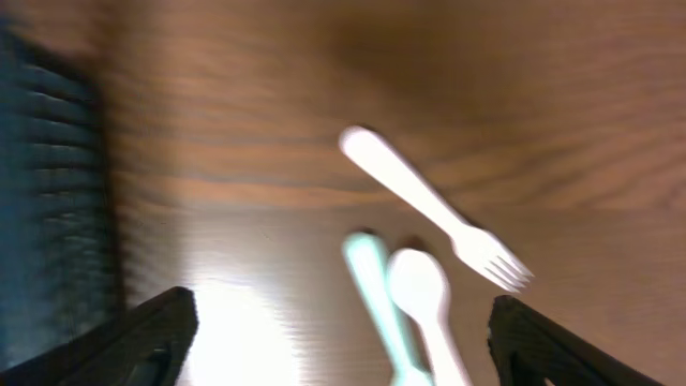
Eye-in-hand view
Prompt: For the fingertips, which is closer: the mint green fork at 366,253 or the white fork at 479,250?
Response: the mint green fork

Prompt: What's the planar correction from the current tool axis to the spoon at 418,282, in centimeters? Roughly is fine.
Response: right by 6 cm, down by 9 cm

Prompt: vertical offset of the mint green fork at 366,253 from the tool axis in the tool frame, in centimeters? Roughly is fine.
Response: down by 7 cm

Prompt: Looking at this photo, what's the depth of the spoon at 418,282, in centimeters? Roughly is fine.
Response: 25 cm

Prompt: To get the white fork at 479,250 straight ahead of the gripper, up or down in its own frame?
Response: down

